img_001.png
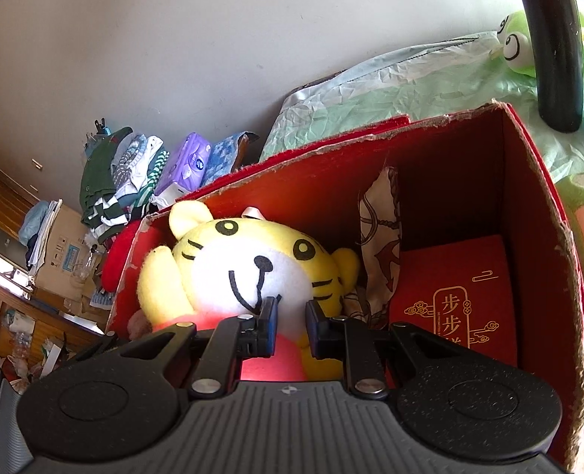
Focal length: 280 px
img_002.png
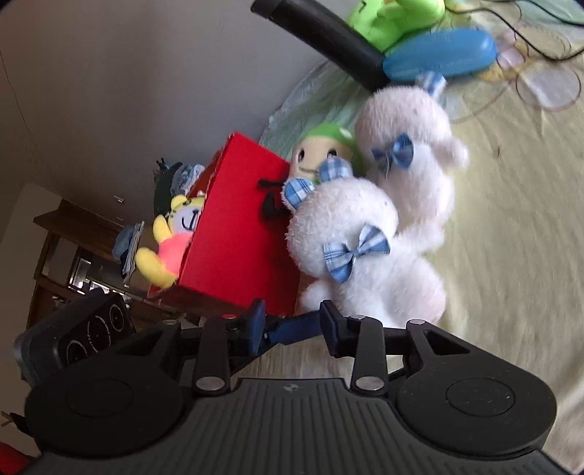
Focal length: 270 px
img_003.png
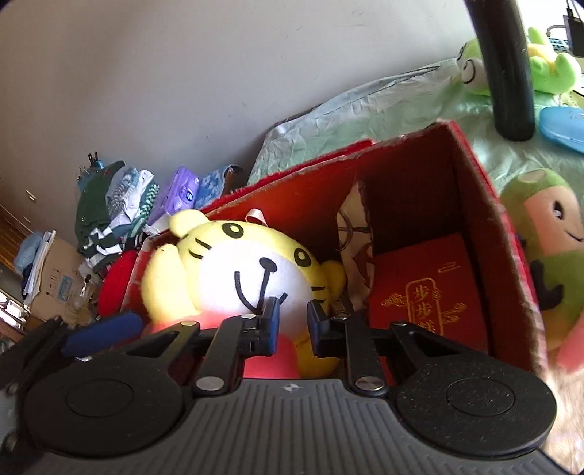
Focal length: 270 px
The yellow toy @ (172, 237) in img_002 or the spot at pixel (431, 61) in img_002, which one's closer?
I'd say the spot at pixel (431, 61) in img_002.
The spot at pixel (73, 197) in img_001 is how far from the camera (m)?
Its depth is about 1.273 metres.
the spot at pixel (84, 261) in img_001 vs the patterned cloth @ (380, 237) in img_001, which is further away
That's the spot at pixel (84, 261) in img_001.
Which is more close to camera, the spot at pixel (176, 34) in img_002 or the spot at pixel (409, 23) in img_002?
The spot at pixel (409, 23) in img_002, by the look of it.
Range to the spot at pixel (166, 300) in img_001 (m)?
Depth: 0.133 metres.
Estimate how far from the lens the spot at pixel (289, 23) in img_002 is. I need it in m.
I'd estimate 0.249 metres.
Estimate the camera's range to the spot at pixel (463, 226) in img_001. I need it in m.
Roughly 0.152 metres.
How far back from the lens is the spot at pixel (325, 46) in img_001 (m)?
Roughly 0.406 metres.
